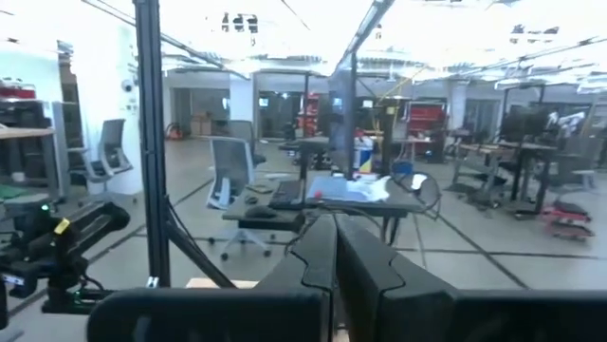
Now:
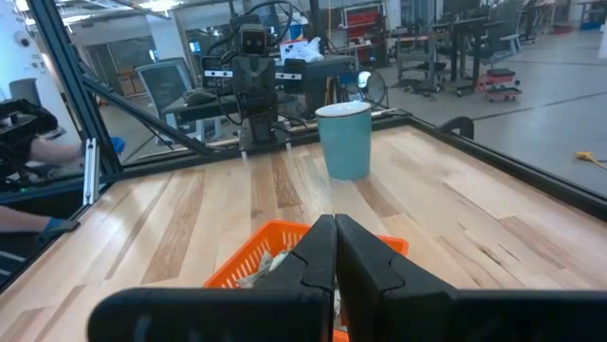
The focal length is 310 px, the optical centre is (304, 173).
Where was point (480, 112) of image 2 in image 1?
[541, 247]
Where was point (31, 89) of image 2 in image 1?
[118, 129]
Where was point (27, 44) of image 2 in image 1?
[129, 89]
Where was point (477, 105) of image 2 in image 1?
[538, 237]
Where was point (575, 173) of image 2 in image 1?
out of view
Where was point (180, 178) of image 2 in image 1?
hidden
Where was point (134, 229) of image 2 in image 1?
out of view
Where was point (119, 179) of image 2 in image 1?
hidden
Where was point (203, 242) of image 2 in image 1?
out of view
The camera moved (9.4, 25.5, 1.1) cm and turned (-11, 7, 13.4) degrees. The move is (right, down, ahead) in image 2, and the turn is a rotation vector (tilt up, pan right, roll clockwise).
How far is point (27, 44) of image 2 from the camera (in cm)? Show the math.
In image 1: (129, 89)
Lens distortion: small
With the camera's turn undone = (129, 89) rotated by (11, -7, -13.4) degrees = (36, 67)
Shift in y = 67 - 44 = 23 px
Pixels from centre = 67 - 173 = -106 px
Depth = (focal length * move down - pixels from centre * move ahead) / shift = (310 * 25.5 - (-106) * 1.1) / 23 = (7905 - (-116.6)) / 23 = 8021.6 / 23 = 348.8 cm
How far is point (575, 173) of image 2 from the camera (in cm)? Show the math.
In image 1: out of view, so can't triangulate
Depth ≈ 211.3 cm
